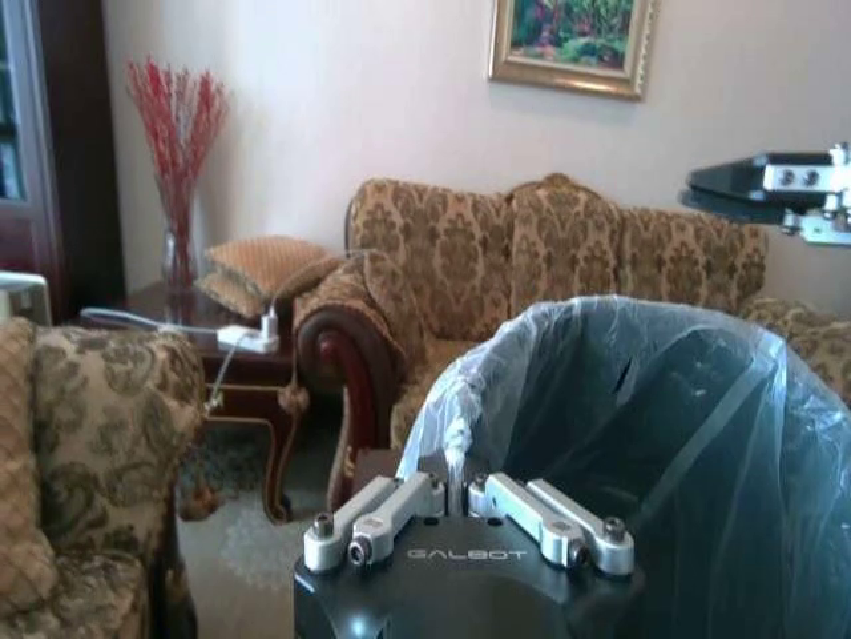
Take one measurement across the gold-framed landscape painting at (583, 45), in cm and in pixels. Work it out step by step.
Physical span ≈ 82.1 cm
Edges: (492, 38), (648, 50)
Span in pixels = √((648 - 492)² + (50 - 38)²) = 156 px
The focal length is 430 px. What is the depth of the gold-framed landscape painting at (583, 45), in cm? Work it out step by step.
Depth = focal length · physical span / span in pixels = 430 · 82.1 / 156 = 226.3 cm
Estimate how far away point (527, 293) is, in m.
1.981
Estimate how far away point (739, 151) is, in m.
2.346
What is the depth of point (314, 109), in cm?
215.1
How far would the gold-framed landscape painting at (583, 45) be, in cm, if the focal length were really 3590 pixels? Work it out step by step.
Depth = focal length · physical span / span in pixels = 3590 · 82.1 / 156 = 1889.4 cm
